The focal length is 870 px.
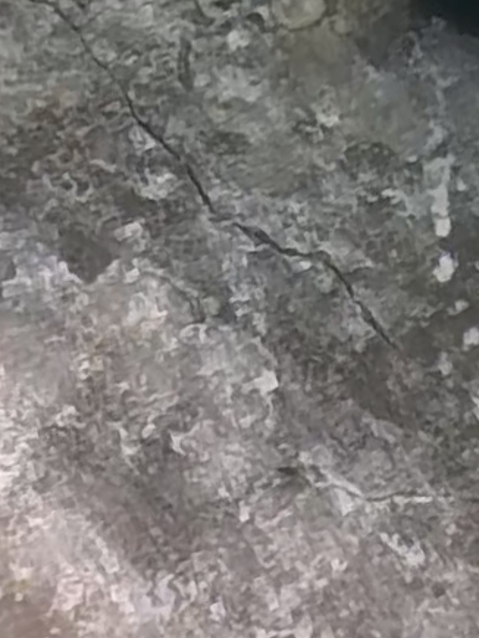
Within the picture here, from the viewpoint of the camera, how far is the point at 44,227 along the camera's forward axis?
1359 millimetres

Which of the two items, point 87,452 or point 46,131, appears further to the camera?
point 46,131

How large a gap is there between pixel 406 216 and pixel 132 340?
18.08 inches

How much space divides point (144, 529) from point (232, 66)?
76.9cm

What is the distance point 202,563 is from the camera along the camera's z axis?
3.786 feet

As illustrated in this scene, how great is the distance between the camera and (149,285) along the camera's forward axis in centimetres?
131.9

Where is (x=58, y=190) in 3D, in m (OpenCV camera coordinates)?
(-0.279, -0.198, 1.377)

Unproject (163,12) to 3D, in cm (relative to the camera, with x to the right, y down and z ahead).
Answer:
(-12.7, -52.1, 151.7)

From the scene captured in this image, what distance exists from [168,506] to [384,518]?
29.5 centimetres

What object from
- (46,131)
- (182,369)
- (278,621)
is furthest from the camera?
(46,131)

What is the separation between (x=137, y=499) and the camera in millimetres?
1191

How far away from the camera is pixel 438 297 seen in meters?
1.285

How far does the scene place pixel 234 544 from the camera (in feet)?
3.809

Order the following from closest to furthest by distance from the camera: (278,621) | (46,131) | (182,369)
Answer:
(278,621)
(182,369)
(46,131)

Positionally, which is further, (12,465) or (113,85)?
(113,85)

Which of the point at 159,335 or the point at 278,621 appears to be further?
the point at 159,335

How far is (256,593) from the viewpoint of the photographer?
3.723ft

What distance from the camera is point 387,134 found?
1397 mm

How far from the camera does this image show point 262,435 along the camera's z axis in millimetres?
1219

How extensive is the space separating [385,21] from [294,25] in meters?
0.156

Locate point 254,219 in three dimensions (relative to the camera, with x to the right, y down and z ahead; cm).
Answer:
(2.6, -15.3, 135.8)

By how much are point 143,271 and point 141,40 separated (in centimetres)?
42.4

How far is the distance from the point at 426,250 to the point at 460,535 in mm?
433
